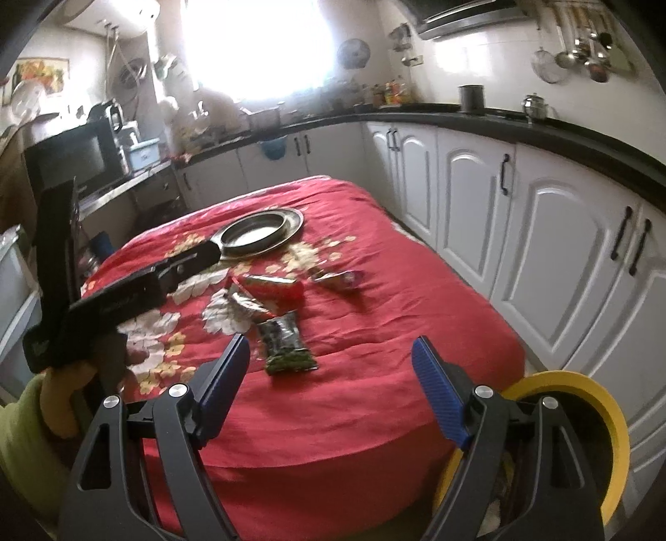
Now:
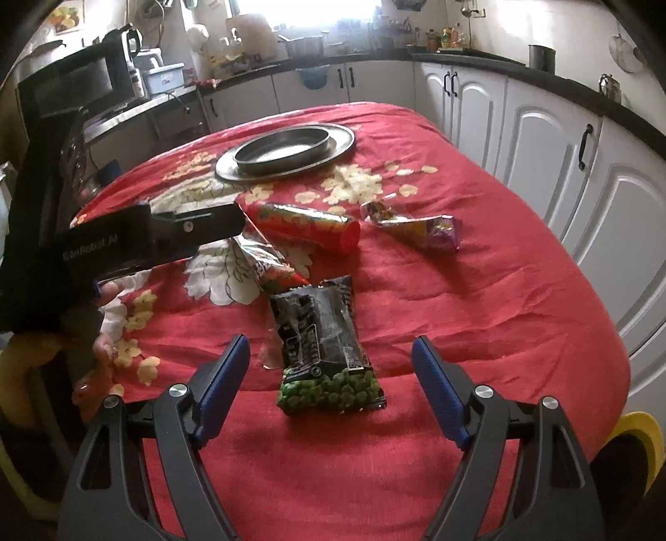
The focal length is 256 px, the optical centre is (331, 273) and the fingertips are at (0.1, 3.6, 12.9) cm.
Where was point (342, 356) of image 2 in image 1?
[293, 344]
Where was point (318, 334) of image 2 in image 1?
[281, 335]
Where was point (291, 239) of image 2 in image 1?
[265, 295]
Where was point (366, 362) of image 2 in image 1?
[306, 347]
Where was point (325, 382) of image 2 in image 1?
[286, 355]
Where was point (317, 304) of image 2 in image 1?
[281, 323]
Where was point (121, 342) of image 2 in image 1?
[163, 364]
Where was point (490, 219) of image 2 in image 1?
[385, 265]
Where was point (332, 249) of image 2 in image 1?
[288, 298]
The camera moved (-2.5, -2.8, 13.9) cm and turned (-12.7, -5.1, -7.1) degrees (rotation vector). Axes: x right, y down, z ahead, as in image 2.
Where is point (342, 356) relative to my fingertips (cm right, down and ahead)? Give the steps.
In image 1: (293, 344)
Lens distortion: small
Without the rotation = (293, 344) rotated by (12.7, 5.1, 7.1) degrees = (312, 282)
Parallax in y = 282 - 356 = -74 px
Pixels from centre = 282 - 273 = 9 px
Depth = (focal length × move down - pixels from centre × move ahead) / parallax = (256 × (-2.8) - 9 × 13.9) / (-74) = (-716.8 - 125.1) / (-74) = -841.9 / (-74) = 11.4 cm
Right of the camera = (x - centre x) × depth / focal length = (342 - 331) × 11.4 / 256 = 0.5 cm
Down from the camera = (y - centre y) × depth / focal length = (356 - 273) × 11.4 / 256 = 3.7 cm
From the fingertips = (right, down, depth) - fingertips = (0.5, 3.7, 11.4) - (0.1, 3.6, 12.9) = (0.4, 0.1, -1.5) cm
Is that point where the fingertips would close? yes
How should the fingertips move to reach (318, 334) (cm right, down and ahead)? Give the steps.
In image 1: (281, 335)
Lens distortion: small
Without the rotation = (281, 335) rotated by (12.7, 5.1, 7.1) degrees = (302, 272)
Parallax in y = 272 - 334 = -62 px
Pixels from centre = 272 - 273 = -1 px
Depth = (focal length × move down - pixels from centre × move ahead) / parallax = (256 × (-2.8) - (-1) × 13.9) / (-62) = (-716.8 - (-13.9)) / (-62) = -702.9 / (-62) = 11.3 cm
Right of the camera = (x - centre x) × depth / focal length = (318 - 331) × 11.3 / 256 = -0.6 cm
Down from the camera = (y - centre y) × depth / focal length = (334 - 273) × 11.3 / 256 = 2.7 cm
From the fingertips = (right, down, depth) - fingertips = (-0.6, 2.7, 11.3) - (0.1, 3.6, 12.9) = (-0.7, -0.9, -1.6) cm
Is that point where the fingertips would close? maybe
